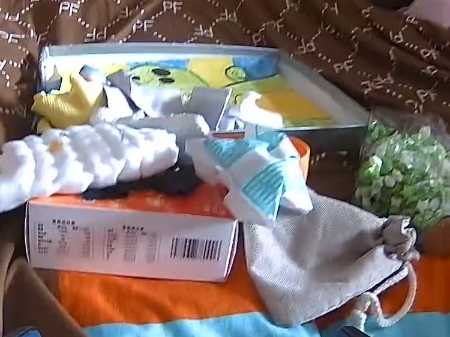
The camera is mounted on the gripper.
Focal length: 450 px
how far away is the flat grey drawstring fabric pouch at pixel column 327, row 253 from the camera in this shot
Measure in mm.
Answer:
306 mm.
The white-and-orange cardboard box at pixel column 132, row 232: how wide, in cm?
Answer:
5.1 cm.
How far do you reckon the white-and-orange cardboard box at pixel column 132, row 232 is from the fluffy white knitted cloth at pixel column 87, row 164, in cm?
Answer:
5.0 cm.
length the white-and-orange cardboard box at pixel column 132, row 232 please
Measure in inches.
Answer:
5.1 in.
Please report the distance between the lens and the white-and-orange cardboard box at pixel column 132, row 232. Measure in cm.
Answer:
26.8 cm.
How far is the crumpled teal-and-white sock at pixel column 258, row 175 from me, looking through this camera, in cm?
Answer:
25.6 cm.
